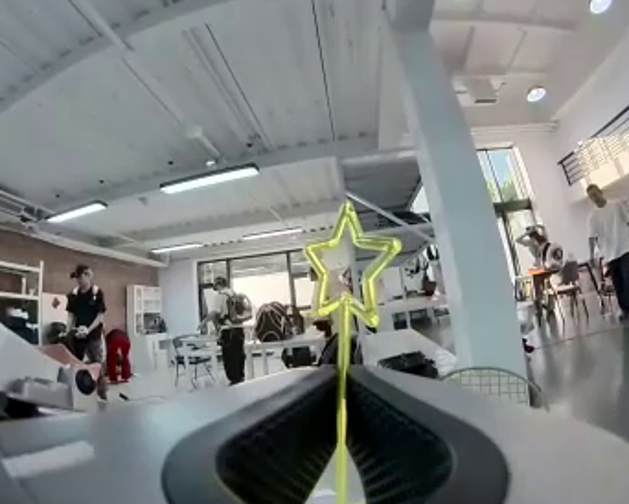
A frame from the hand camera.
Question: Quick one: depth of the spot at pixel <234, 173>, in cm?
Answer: 278.1 centimetres from the camera.

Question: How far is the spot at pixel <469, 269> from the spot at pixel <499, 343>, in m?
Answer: About 0.334 metres apart.

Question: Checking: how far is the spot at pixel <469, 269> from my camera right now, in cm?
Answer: I'd say 105.1 centimetres.

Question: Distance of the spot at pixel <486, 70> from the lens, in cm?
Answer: It's roughly 480.3 centimetres from the lens.

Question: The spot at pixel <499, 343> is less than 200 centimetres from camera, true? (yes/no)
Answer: yes

